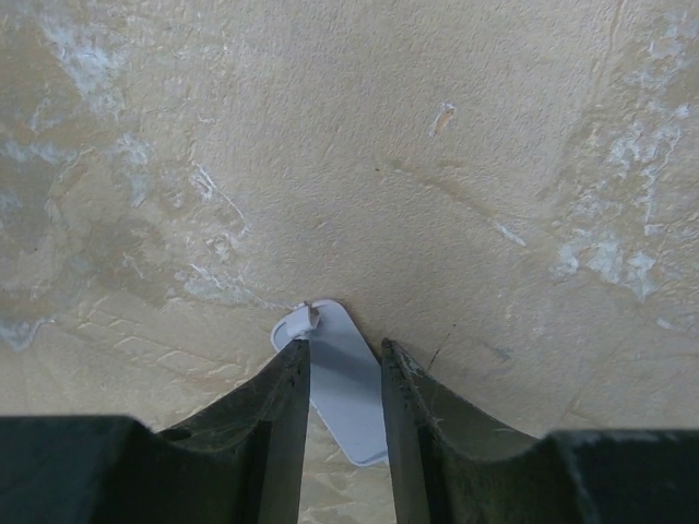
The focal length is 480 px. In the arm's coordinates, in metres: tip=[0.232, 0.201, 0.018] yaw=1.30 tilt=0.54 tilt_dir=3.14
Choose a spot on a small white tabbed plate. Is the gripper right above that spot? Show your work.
Small white tabbed plate: at (344, 365)
Spot straight below the gripper: (348, 345)
Error right in the picture: about -0.002 m
Error up in the picture: about -0.008 m
Picture right, in the arm's axes = (cos(yaw), sin(yaw)) = (cos(1.30), sin(1.30)) = (0.267, 0.964)
Picture up, in the arm's axes = (-sin(yaw), cos(yaw)) = (-0.964, 0.267)
Move = error right * picture right + error up * picture up = -0.002 * (0.267, 0.964) + (-0.008) * (-0.964, 0.267) = (0.007, -0.004) m
Goal = tip + move = (0.232, 0.201) + (0.007, -0.004) = (0.239, 0.197) m
Distance to move = sqrt(0.007^2 + (-0.004)^2) = 0.008 m
Lined up (within 0.02 m)? 0.008 < 0.02, so yes
